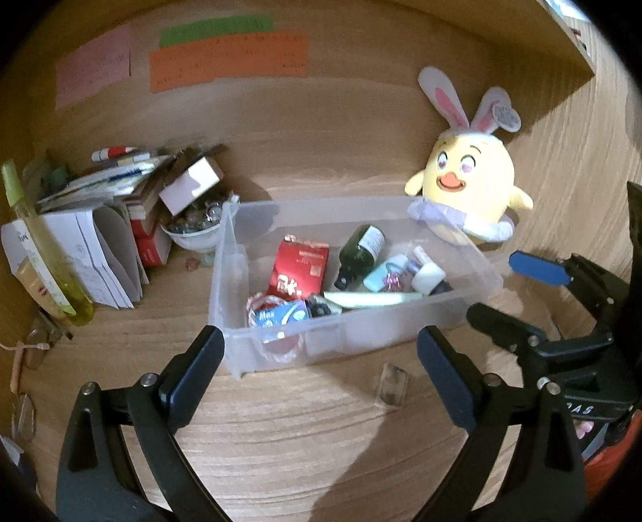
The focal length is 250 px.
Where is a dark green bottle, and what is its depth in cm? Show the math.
Pixel: (357, 256)
Edge pixels: (341, 250), (374, 265)
Size in pixels = √((374 − 341)² + (265 − 250)²) = 36 px
Actual size ≈ 4.1 cm
Distance from the camera = focal length × actual size / size in pixels = 250 × 4.1 / 36 = 28.5 cm
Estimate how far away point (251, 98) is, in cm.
26.1
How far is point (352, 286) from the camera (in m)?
0.277
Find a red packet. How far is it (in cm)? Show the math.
Pixel: (299, 263)
Edge pixels: (274, 264), (323, 275)
Size in pixels = √((323 − 274)² + (275 − 264)²) = 50 px
Actual size ≈ 5.5 cm
Distance from the camera = focal length × actual size / size in pixels = 250 × 5.5 / 50 = 27.5 cm
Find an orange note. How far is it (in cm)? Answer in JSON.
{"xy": [279, 53], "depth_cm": 22.8}
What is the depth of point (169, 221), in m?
0.260
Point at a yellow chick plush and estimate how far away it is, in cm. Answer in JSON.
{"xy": [469, 173], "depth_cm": 27.4}
